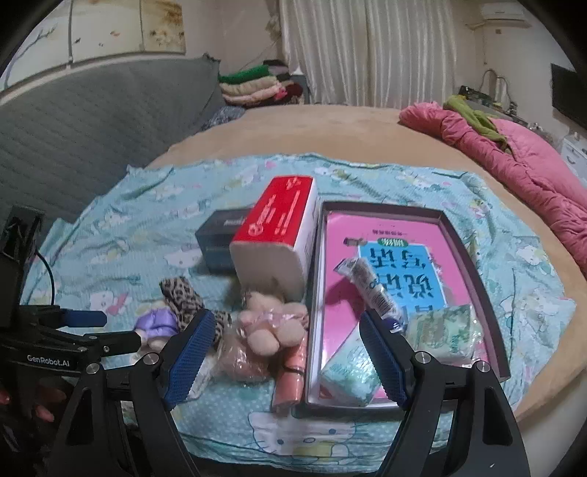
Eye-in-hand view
Point column 191, row 95 — depth, in cm? Roughly is fine. Leave out the unit.
108
The red-topped tissue pack near column 278, row 234 or the bed near column 294, row 124, farther from camera?
bed
How far back from the lens is point column 379, row 265, in cm? Roughly is fine. Leave out the unit.
29
Determine whether the small printed tube near column 373, row 290 is positioned at a distance of less than 11 centimeters from the camera.
no
Judge whether the peach-coloured tube near column 289, row 374 lies more than 30 centimeters away from the camera.
no
What distance is the pink book near column 399, row 260 from the camera at, in cm? Roughly is fine. Leave out the unit.
29
